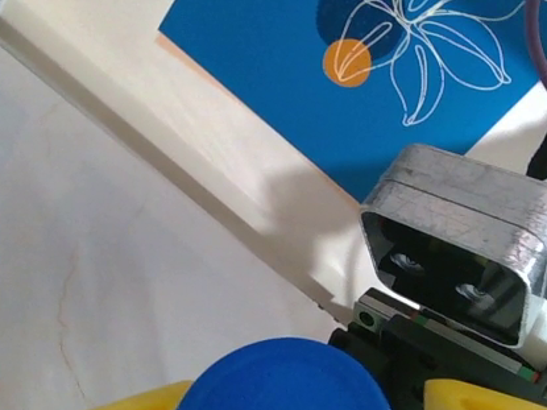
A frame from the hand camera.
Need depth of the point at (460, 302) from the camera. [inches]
Roughly 4.9 inches
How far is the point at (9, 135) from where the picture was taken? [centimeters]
Roughly 59.1 centimeters
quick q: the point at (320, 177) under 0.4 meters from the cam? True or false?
False
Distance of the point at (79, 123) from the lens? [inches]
Roughly 26.9 inches
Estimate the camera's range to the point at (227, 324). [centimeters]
Roughly 58.1 centimeters
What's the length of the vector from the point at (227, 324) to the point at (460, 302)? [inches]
Roughly 18.9 inches
